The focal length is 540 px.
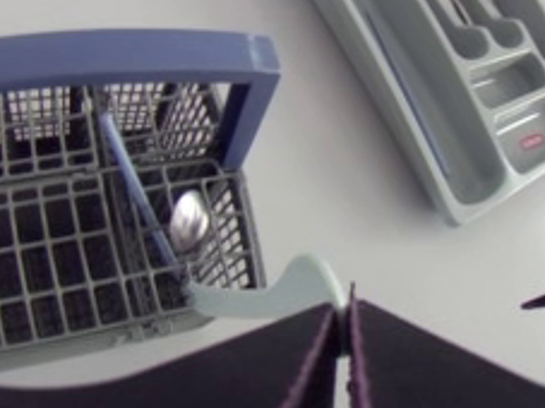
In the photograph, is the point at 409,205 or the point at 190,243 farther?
the point at 409,205

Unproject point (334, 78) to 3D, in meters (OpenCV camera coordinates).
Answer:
(0.053, -0.109, 0.461)

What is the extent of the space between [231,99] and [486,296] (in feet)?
1.05

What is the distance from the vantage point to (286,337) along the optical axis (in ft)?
0.28

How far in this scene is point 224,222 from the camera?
0.832 feet

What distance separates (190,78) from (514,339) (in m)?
0.39

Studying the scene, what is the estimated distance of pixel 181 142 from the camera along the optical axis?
0.26m

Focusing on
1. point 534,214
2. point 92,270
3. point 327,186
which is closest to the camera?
point 92,270

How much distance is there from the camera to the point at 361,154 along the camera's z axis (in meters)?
0.44

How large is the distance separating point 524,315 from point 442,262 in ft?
0.32

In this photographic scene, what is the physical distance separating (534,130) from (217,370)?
0.55 metres

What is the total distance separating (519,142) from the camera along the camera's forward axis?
1.665 ft

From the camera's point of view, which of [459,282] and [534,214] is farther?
[534,214]

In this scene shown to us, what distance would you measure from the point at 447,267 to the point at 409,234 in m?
0.04

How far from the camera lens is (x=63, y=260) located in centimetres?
22.5

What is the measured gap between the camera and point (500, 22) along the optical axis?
1.725 feet

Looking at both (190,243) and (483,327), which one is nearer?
(190,243)

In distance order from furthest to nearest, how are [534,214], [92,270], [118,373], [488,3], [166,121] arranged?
[488,3], [534,214], [118,373], [166,121], [92,270]

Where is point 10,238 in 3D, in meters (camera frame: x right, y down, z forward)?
(-0.116, 0.016, 0.220)

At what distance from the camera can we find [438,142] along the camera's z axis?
1.550 feet

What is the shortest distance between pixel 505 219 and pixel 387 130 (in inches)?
5.56

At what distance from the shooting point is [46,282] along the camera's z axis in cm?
22.1

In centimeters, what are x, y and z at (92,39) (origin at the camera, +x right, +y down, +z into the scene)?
(-5.6, -4.9, 15.5)
